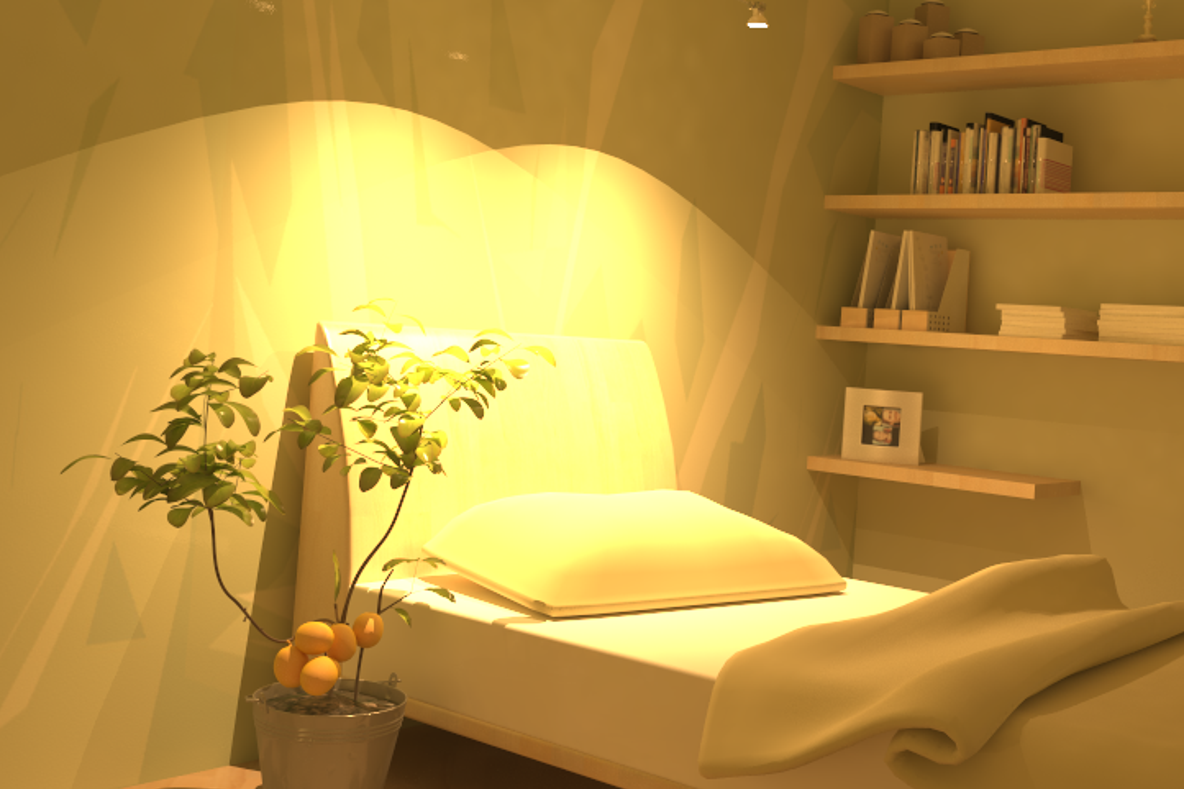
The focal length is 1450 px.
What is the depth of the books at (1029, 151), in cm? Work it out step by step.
Edge pixels: (1031, 120), (1018, 193)
Real size ~ 21.4 cm
Size in pixels = sqrt((1031 - 1018)**2 + (193 - 120)**2) = 74 px
Depth = focal length * real size / size in pixels = 1450 * 21.4 / 74 = 419.3 cm
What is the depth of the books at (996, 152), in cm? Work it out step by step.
Edge pixels: (999, 114), (994, 192)
Real size ~ 23.1 cm
Size in pixels = sqrt((999 - 994)**2 + (192 - 114)**2) = 78 px
Depth = focal length * real size / size in pixels = 1450 * 23.1 / 78 = 429.4 cm
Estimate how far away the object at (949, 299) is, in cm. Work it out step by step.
Edge pixels: (955, 249), (955, 332)
Real size ~ 25.0 cm
Size in pixels = 332 - 249 = 83 px
Depth = focal length * real size / size in pixels = 1450 * 25.0 / 83 = 436.7 cm
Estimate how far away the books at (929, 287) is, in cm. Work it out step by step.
Edge pixels: (930, 234), (925, 330)
Real size ~ 28.7 cm
Size in pixels = sqrt((930 - 925)**2 + (330 - 234)**2) = 96 px
Depth = focal length * real size / size in pixels = 1450 * 28.7 / 96 = 433.5 cm
